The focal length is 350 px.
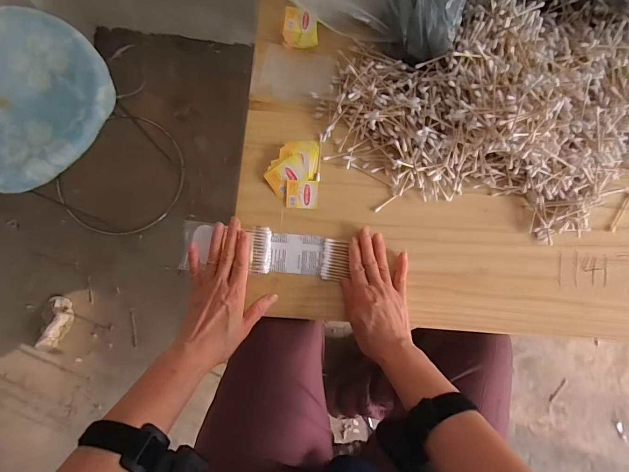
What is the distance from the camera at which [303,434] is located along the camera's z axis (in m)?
0.426

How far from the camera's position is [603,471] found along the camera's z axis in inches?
36.52

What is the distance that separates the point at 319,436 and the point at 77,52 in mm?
695

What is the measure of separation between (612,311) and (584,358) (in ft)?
1.988

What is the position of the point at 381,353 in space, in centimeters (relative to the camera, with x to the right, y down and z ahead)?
(7.5, 13.3, 40.4)

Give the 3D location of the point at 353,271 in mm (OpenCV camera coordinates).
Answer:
(50, 47, 464)

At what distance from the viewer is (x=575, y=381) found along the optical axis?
0.964m

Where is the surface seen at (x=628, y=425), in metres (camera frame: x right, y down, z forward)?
(0.818, 0.496, 0.951)

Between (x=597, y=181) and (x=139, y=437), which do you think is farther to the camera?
(x=597, y=181)

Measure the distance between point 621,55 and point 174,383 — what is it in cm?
66.5

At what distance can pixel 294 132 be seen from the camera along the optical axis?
517mm

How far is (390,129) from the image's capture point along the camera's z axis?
488 mm

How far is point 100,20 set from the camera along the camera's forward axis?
0.914 m

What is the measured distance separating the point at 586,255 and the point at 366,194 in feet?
1.052

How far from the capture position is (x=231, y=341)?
15.48 inches

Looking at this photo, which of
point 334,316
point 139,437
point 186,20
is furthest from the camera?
point 186,20

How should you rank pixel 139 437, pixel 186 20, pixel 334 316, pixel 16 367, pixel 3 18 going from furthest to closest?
pixel 186 20, pixel 16 367, pixel 3 18, pixel 334 316, pixel 139 437

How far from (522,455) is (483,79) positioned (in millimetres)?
955

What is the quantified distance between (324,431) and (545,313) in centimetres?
34.7

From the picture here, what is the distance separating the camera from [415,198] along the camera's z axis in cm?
50.2

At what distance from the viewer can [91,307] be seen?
902mm

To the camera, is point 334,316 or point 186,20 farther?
point 186,20

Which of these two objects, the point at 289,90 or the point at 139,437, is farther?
the point at 289,90
